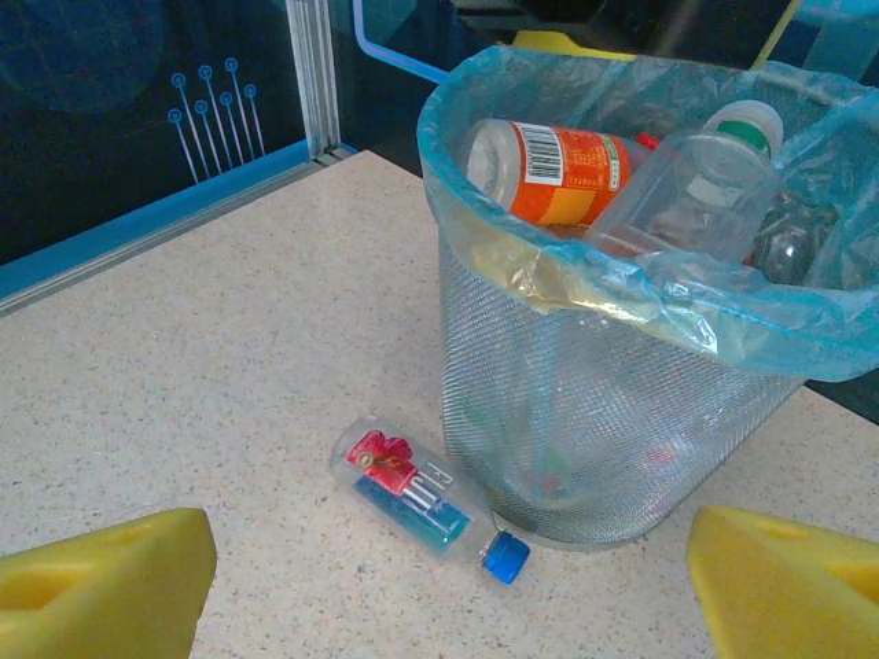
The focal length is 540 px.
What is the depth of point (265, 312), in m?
0.570
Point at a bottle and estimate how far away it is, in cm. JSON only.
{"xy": [401, 477], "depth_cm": 38.5}
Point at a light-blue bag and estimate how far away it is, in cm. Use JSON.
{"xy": [703, 305], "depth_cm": 18.5}
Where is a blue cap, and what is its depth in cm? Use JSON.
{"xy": [508, 555], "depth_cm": 36.7}
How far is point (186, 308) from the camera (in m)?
0.568
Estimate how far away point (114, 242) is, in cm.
67.8
